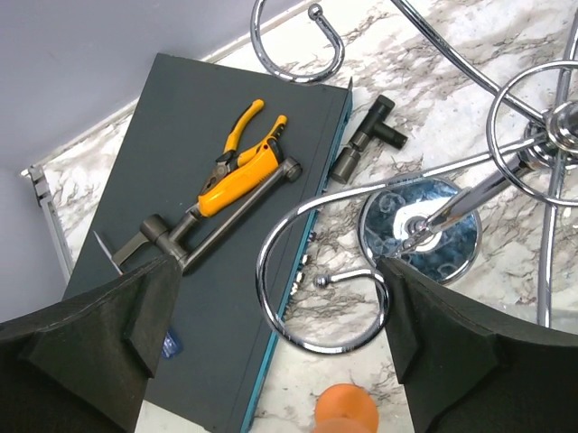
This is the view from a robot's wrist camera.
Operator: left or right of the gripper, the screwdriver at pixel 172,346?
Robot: Left.
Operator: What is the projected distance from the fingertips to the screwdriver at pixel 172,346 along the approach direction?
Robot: About 2.9in.
